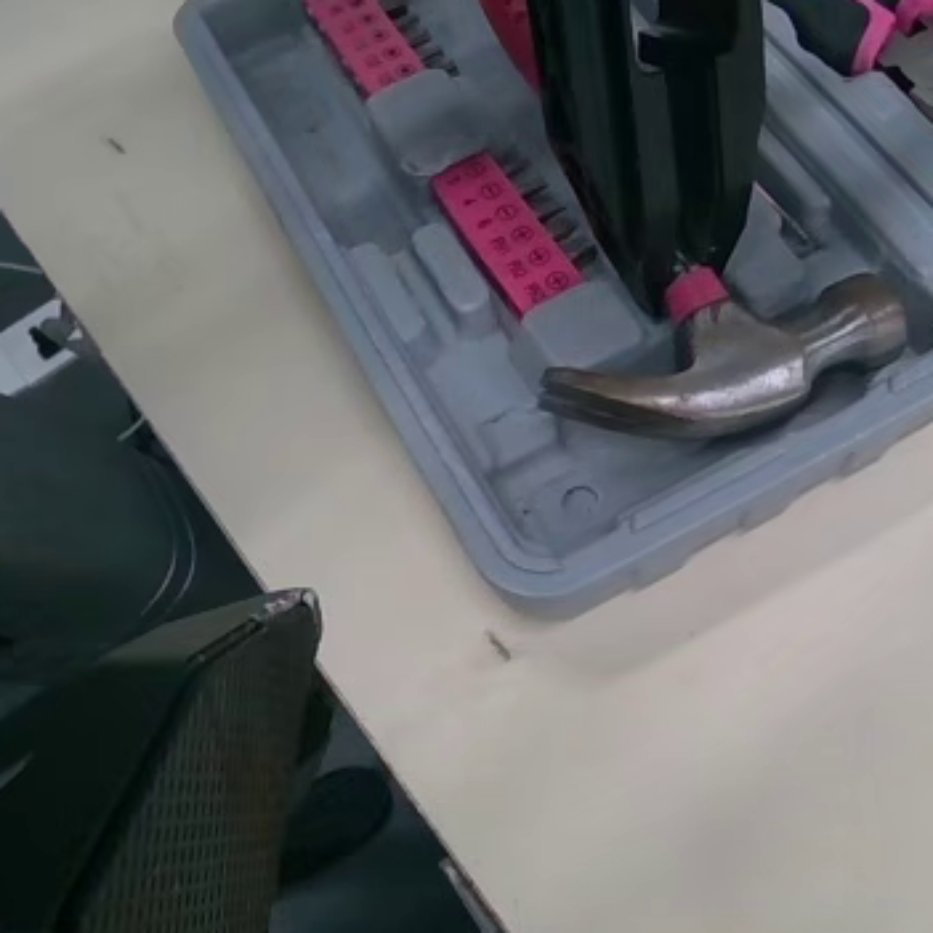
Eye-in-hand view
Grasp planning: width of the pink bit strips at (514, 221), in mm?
18 mm
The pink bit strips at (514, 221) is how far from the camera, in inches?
9.6 in
